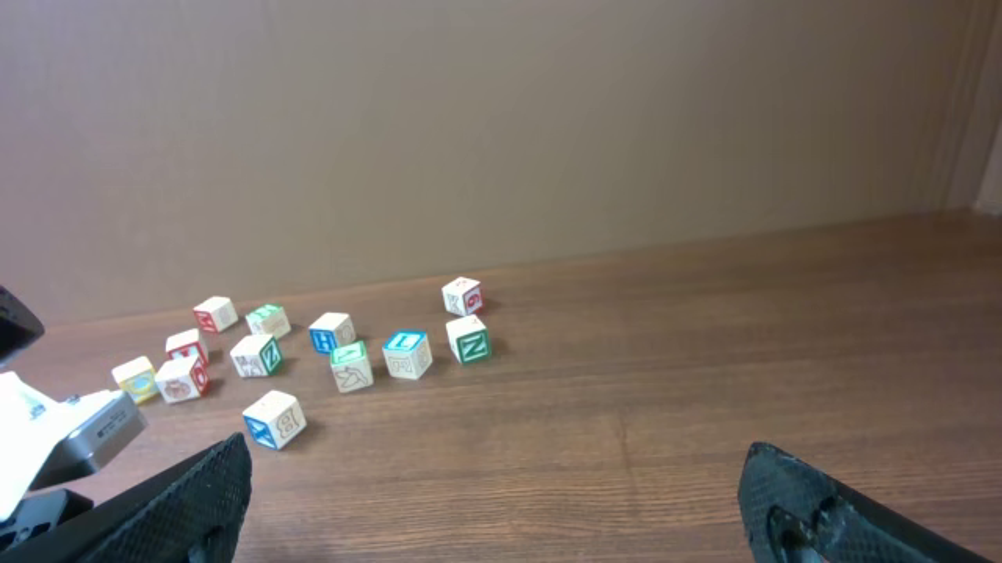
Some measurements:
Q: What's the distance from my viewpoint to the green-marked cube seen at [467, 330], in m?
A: 0.45m
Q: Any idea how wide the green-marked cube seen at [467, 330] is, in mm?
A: 35mm
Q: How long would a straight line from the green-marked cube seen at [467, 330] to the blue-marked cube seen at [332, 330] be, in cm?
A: 14cm
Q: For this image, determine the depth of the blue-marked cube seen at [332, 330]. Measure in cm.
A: 49cm
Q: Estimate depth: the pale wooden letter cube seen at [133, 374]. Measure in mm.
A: 469mm
